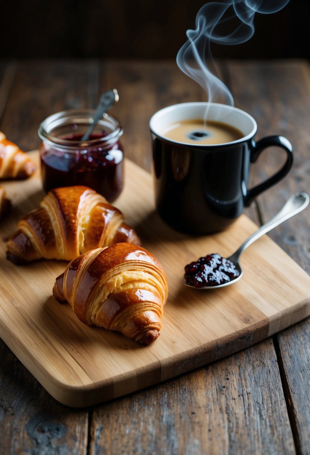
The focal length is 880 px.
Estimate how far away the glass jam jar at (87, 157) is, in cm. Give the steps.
Edges: (107, 114), (107, 200)
Actual size ≈ 7.2 cm
Apparent size = 200 - 114 = 86 px
Depth = focal length · actual size / apparent size = 880 · 7.2 / 86 = 73.7 cm
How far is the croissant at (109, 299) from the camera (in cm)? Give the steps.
Edges: (56, 278), (162, 315)
Actual size ≈ 7.9 cm
Apparent size = √((162 - 56)² + (315 - 278)²) = 112 px
Depth = focal length · actual size / apparent size = 880 · 7.9 / 112 = 62.1 cm
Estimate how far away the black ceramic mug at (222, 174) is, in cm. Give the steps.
Edges: (152, 161), (293, 161)
Actual size ≈ 11.3 cm
Apparent size = 293 - 152 = 141 px
Depth = focal length · actual size / apparent size = 880 · 11.3 / 141 = 70.5 cm
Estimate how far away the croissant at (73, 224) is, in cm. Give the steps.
Edges: (7, 258), (133, 229)
Actual size ≈ 10.0 cm
Apparent size = √((133 - 7)² + (258 - 229)²) = 129 px
Depth = focal length · actual size / apparent size = 880 · 10.0 / 129 = 68.2 cm
